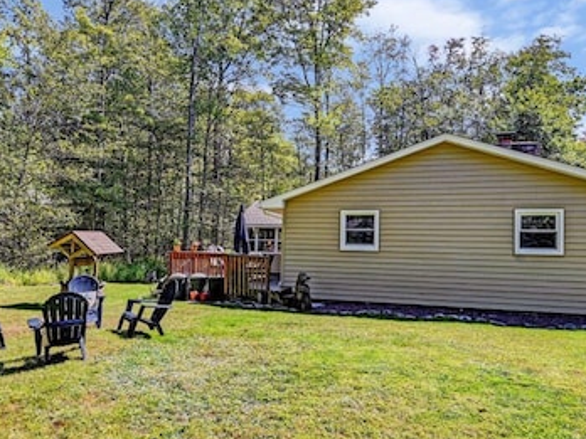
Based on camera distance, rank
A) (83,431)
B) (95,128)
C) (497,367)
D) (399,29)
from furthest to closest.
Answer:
1. (399,29)
2. (95,128)
3. (497,367)
4. (83,431)

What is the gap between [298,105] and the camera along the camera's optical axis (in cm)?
2328

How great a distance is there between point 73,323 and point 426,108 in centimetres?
2657

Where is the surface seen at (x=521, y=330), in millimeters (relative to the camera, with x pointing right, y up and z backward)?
(3980, -1966, -9052)

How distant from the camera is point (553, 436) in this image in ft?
13.3

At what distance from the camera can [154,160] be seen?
2237cm

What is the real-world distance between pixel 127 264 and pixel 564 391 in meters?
15.8

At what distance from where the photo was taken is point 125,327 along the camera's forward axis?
7966 mm

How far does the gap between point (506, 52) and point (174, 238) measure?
75.3 feet

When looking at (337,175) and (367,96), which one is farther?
(367,96)

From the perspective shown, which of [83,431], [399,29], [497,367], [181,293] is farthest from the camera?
[399,29]

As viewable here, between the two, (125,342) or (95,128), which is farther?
(95,128)

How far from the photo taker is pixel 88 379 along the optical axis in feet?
16.2

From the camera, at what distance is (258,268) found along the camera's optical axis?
12124 millimetres

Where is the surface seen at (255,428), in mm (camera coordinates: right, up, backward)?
(-323, -1695, -3910)

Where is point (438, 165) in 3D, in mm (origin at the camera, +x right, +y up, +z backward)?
(3264, 1236, -11474)

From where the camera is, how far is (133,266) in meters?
17.7

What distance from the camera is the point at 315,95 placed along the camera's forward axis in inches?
873

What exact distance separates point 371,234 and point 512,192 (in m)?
3.14

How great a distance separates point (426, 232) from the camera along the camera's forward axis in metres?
11.5

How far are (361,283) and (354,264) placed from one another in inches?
18.5

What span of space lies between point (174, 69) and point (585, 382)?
19.0 meters

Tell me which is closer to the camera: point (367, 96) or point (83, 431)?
point (83, 431)
